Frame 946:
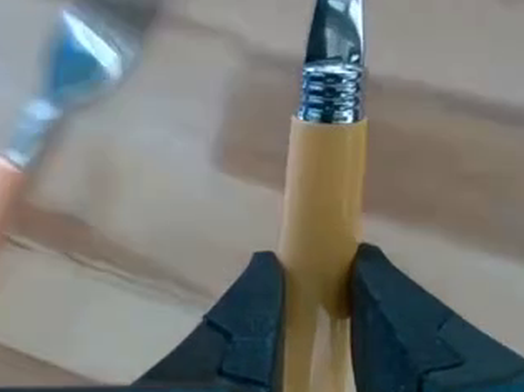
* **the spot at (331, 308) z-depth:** 10.0cm.
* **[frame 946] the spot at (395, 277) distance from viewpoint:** 9.1cm.
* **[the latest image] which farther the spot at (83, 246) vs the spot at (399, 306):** The spot at (83, 246).
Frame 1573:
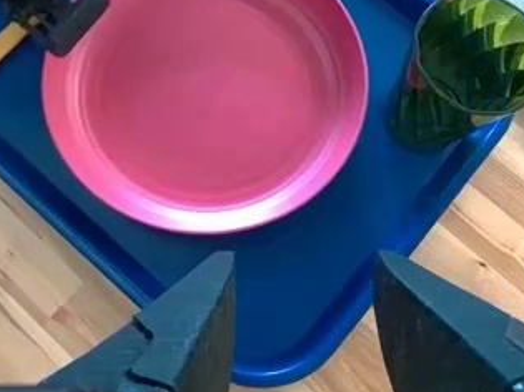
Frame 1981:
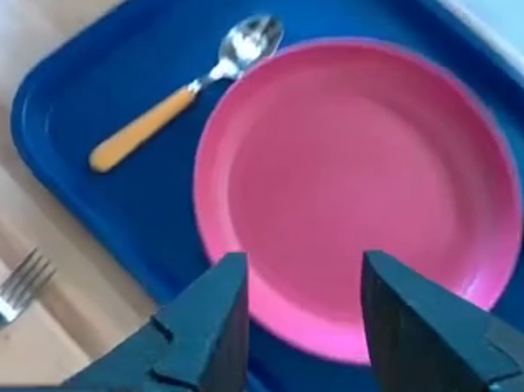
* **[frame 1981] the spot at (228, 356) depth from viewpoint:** 7.5cm.
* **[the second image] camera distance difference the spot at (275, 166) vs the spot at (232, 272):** 32.6cm.
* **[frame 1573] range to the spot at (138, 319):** 7.5cm.
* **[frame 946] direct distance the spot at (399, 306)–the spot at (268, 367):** 2.6cm.
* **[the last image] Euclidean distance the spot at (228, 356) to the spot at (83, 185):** 36.3cm.
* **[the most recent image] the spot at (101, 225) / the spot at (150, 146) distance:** 7.9cm.
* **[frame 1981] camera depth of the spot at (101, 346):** 38.3cm.
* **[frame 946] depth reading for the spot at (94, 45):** 17.6cm.
